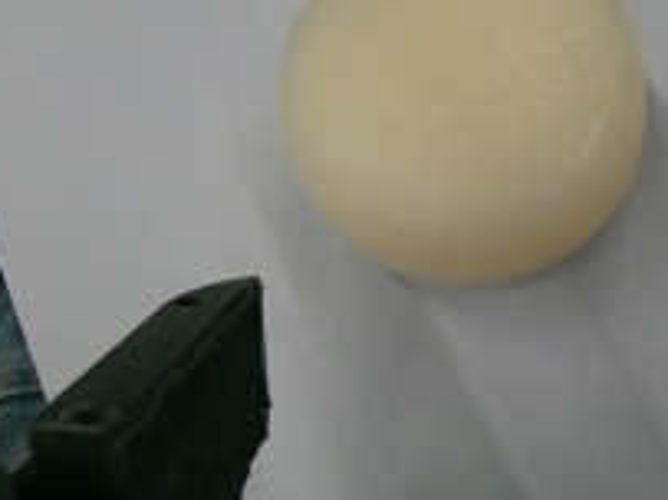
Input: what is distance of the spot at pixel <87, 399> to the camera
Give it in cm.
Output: ~7.2 cm
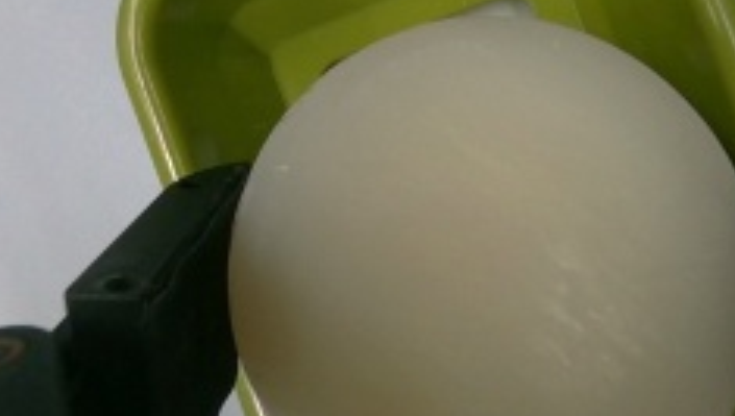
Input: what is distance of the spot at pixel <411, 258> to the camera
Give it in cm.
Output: ~7.3 cm
